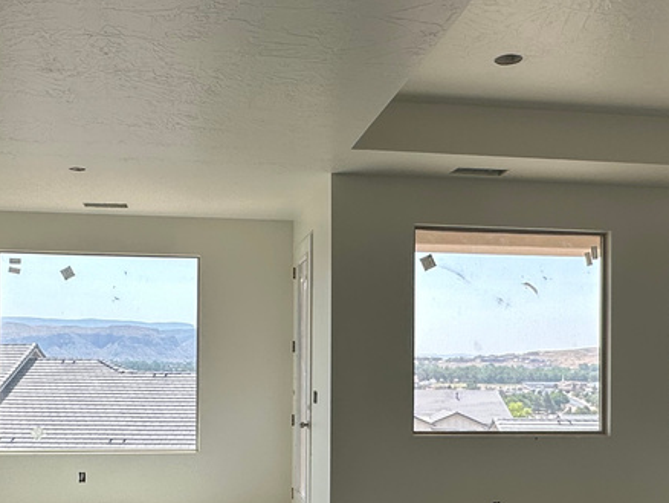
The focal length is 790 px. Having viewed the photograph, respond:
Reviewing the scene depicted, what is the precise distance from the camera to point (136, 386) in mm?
6923

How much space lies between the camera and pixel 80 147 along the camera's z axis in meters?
4.93

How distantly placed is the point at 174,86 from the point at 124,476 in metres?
4.12

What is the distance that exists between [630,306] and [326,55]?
3417 millimetres

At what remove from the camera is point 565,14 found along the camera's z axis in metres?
3.86

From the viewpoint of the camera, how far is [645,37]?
4.19 m

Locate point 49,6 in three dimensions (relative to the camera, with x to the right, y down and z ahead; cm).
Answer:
(-107, -89, 303)

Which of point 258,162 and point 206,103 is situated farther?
point 258,162

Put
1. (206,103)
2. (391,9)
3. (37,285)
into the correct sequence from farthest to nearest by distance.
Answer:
(37,285) → (206,103) → (391,9)

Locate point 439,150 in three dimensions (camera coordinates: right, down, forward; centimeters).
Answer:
(64, -61, 514)

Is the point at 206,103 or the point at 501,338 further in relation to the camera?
the point at 501,338

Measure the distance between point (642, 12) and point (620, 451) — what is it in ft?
10.4

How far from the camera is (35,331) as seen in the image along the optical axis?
6.84 m

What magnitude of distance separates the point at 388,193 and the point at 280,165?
0.81 meters

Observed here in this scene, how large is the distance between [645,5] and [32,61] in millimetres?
2737

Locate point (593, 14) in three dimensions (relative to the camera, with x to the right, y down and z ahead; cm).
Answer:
(117, -105, 387)

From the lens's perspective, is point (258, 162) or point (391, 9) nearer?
point (391, 9)

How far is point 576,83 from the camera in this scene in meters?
4.88

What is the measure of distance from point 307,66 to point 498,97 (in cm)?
189

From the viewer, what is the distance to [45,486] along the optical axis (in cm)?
658

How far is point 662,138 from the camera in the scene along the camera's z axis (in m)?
5.48

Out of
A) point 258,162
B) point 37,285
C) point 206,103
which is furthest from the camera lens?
point 37,285

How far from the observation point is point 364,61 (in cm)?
361
